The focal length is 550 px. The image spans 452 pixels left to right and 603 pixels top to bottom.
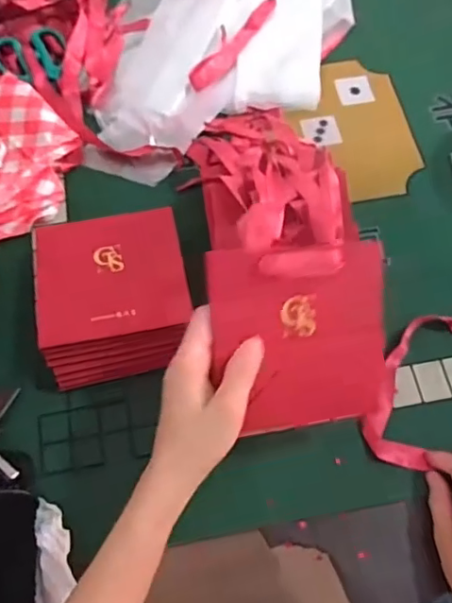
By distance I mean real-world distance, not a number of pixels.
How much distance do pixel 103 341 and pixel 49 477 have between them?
13.4cm

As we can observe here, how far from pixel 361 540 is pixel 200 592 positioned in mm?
147

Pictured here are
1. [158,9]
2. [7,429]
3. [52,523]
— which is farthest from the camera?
[158,9]

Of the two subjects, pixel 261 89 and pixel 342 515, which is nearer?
pixel 342 515

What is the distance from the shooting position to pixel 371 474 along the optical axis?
1.636ft

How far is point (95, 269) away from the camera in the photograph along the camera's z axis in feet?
1.785

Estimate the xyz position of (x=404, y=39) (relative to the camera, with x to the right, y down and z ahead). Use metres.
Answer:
(0.236, -0.342, 0.741)

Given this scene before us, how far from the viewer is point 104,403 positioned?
21.47 inches

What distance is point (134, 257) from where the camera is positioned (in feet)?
1.836

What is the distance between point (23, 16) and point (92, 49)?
102 mm

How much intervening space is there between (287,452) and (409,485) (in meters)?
0.114

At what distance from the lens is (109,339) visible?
0.513 m

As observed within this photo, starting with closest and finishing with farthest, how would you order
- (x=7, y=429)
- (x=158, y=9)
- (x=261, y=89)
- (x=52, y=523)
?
(x=52, y=523) → (x=7, y=429) → (x=261, y=89) → (x=158, y=9)

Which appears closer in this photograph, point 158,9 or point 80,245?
point 80,245

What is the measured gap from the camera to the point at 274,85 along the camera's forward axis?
27.52 inches

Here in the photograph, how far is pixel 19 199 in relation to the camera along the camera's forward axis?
624mm

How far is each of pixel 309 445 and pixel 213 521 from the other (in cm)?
11.0

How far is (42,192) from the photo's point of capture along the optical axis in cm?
63.7

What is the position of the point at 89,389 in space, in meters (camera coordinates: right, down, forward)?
(-0.135, 0.089, 0.551)

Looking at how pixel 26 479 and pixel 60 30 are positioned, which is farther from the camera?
pixel 60 30

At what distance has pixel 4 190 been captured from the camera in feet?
2.040

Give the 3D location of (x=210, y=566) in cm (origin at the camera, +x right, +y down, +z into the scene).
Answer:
(-1.2, 22.4, 45.4)

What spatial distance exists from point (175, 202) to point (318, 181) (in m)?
0.190
